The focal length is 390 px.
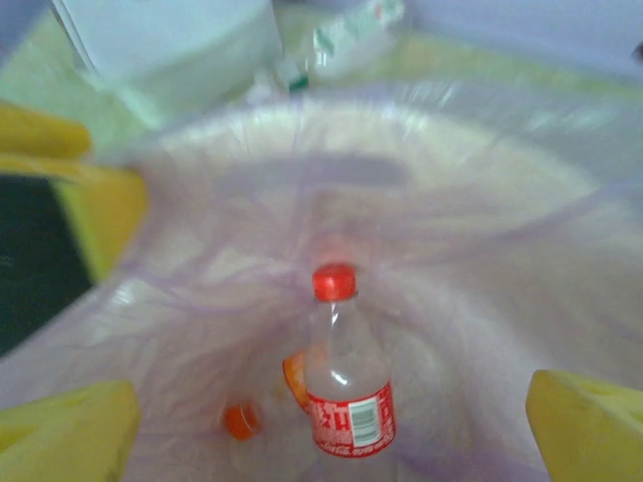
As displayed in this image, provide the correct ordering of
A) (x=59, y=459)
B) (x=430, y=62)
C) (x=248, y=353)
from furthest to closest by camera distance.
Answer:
(x=430, y=62), (x=248, y=353), (x=59, y=459)

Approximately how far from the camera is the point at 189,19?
448mm

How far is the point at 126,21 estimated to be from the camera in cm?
45.7

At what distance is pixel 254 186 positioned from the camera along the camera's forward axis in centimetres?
17.5

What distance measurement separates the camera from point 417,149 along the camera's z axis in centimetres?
15.0

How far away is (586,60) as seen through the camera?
49.5 cm

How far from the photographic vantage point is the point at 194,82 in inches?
18.61

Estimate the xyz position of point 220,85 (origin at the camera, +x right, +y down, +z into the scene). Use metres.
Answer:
(-0.133, -0.199, 0.498)

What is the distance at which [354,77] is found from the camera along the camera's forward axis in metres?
0.511

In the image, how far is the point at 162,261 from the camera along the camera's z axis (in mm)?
202

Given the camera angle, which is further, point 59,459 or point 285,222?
point 285,222

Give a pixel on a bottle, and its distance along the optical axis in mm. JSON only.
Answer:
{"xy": [346, 387], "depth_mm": 270}

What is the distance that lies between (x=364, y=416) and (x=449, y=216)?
0.156m

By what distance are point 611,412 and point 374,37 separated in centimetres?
49.2

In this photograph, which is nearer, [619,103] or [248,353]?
[248,353]

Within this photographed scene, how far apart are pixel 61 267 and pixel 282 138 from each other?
0.281ft

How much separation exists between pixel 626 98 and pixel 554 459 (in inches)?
21.32

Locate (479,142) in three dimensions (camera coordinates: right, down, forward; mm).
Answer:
(57, -37, 143)
